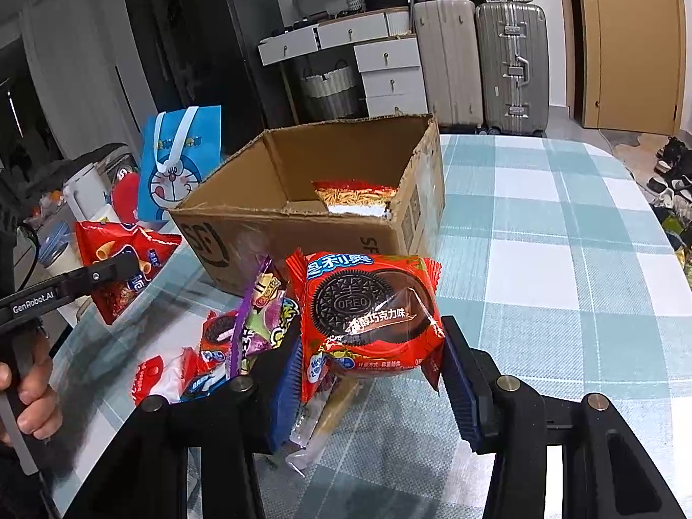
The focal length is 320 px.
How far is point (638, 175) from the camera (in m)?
1.404
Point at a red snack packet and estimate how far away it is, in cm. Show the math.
Location: (371, 318)
Edge pixels: (301, 326), (438, 312)
Apparent size = √((438 − 301)² + (326 − 312)²) = 138 px
Real size ≈ 4.8 cm
Distance = focal length × real size ÷ apparent size = 320 × 4.8 ÷ 138 = 11.1 cm
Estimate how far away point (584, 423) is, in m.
0.055
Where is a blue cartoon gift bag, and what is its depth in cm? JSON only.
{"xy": [181, 141], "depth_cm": 56.9}
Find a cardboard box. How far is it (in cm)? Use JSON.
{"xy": [334, 150], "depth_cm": 33.8}
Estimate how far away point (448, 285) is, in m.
0.265
